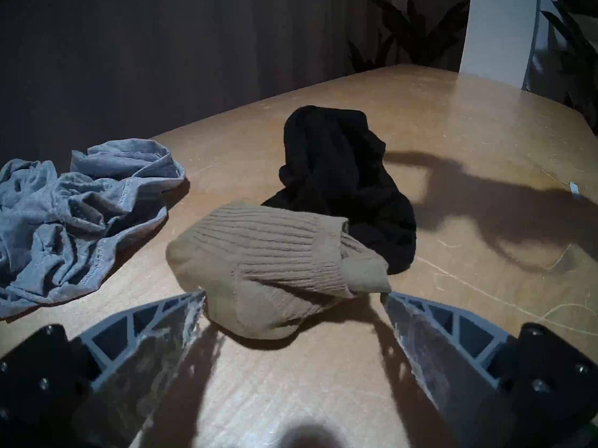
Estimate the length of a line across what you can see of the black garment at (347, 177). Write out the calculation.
Real size ~ 10.1 cm
Edge pixels: (283, 143), (414, 214)
Size in pixels = sqrt((414 - 283)**2 + (214 - 143)**2) = 149 px
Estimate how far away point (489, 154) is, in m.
0.293
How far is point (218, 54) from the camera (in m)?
0.861
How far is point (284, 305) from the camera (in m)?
0.116
